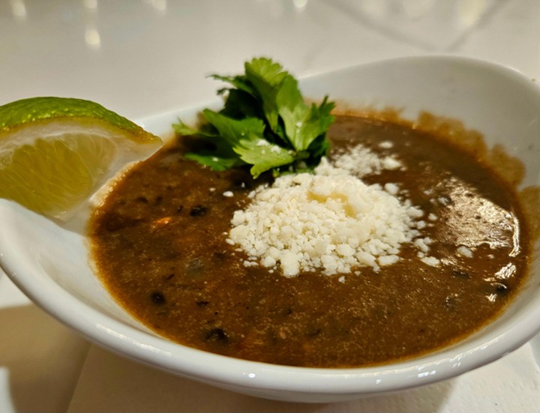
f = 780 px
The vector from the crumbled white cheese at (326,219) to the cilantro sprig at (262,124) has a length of 5.6 cm.
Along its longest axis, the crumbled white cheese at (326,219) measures 4.9 cm.
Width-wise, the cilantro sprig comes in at 4.9 cm.
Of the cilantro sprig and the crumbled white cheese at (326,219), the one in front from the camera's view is the crumbled white cheese.
